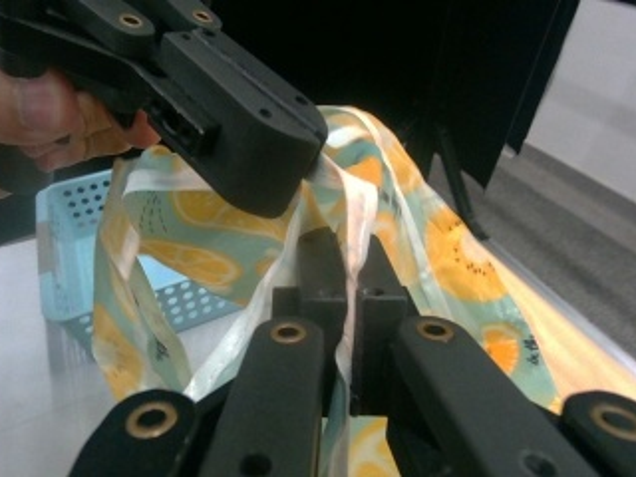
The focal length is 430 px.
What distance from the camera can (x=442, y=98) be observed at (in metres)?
1.472

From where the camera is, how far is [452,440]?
53 millimetres

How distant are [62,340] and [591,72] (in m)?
1.701

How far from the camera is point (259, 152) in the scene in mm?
86

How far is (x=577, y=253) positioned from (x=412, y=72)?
30.89 inches

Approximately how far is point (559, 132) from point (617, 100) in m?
0.227

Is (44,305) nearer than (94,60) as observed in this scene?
No

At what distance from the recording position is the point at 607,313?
1.257 meters

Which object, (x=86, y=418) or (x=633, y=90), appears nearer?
(x=86, y=418)

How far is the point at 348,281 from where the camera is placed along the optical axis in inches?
3.45

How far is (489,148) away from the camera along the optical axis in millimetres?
1439

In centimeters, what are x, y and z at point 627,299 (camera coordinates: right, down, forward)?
(89.3, 17.6, 129.2)

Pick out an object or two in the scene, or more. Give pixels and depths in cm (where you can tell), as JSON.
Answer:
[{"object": "table", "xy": [2, 348], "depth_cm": 41.5}, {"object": "bag", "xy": [412, 229]}]

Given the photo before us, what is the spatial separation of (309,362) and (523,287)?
1.680 feet

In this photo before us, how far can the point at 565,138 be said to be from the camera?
5.371 ft

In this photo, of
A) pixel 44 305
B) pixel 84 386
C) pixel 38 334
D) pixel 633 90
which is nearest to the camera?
pixel 44 305

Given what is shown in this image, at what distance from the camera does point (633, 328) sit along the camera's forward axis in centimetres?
121.8

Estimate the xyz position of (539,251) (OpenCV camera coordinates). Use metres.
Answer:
(0.712, 0.042, 1.428)
